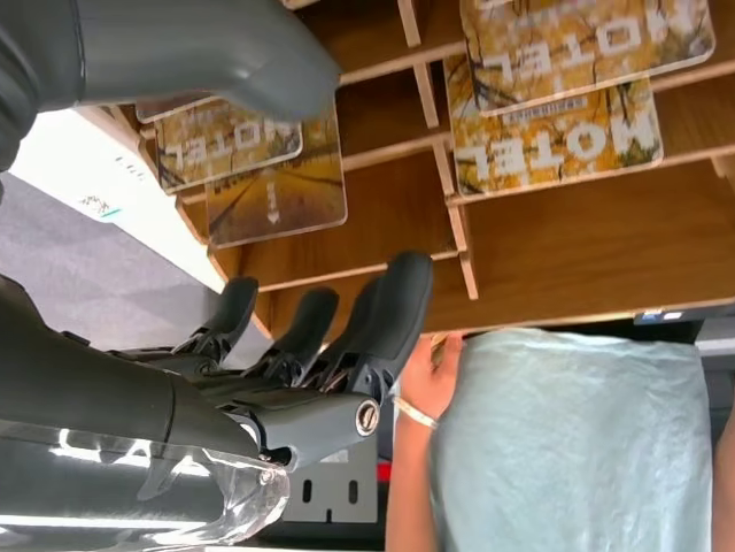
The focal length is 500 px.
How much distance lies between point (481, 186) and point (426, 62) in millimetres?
40

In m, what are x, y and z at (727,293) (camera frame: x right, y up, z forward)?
(0.131, -0.007, 0.189)

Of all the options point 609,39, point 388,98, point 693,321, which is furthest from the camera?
point 693,321

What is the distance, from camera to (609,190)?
217 millimetres

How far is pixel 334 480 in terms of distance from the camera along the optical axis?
3.465 feet

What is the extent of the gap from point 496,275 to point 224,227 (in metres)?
0.12

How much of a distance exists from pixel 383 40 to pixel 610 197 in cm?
12.4

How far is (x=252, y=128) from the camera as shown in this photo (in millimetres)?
157

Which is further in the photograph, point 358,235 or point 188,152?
point 358,235

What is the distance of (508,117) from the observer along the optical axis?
6.02 inches

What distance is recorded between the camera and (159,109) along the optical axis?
0.473 ft

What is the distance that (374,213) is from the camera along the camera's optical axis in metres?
0.21

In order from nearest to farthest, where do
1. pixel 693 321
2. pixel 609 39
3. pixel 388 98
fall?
pixel 609 39 → pixel 388 98 → pixel 693 321

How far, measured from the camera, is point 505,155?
0.15 m

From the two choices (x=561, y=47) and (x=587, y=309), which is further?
(x=587, y=309)

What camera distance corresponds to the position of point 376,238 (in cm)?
20.8

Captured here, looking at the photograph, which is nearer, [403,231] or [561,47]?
[561,47]

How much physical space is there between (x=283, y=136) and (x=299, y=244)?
0.235 feet

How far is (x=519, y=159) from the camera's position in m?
0.15

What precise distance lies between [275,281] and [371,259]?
0.144 feet

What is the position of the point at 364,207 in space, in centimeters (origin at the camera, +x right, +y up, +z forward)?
(-0.2, 3.0, 21.6)

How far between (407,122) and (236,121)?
0.06 meters

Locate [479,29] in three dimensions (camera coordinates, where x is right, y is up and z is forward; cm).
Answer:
(3.0, 6.6, 13.6)
